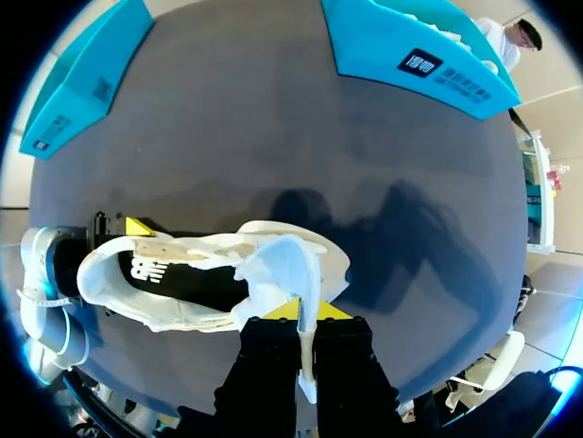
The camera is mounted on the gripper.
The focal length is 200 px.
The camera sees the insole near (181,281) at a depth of 189 mm.
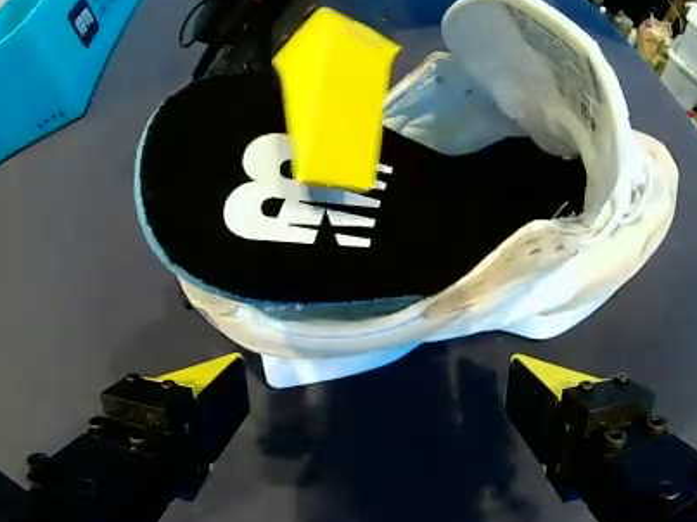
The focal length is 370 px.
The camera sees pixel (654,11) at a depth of 1093 mm.
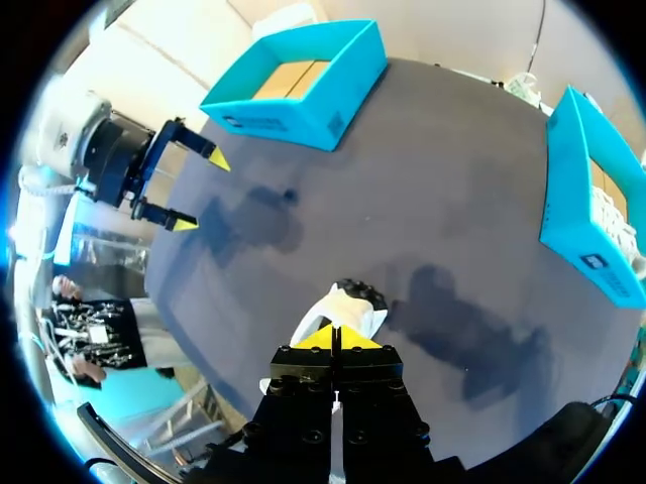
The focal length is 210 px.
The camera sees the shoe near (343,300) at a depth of 231 mm.
